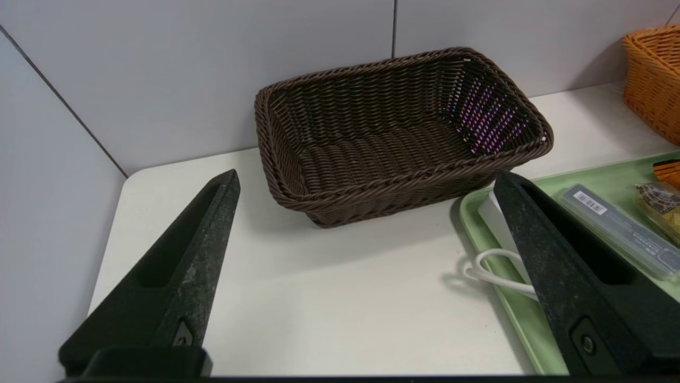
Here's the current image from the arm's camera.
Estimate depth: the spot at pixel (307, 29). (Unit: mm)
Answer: 395
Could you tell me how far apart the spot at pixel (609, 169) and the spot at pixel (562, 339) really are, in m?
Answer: 0.452
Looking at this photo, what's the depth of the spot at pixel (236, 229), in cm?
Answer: 42.3
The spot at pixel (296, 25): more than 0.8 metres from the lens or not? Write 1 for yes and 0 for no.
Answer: 0
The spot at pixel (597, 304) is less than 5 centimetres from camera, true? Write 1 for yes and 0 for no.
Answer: 0
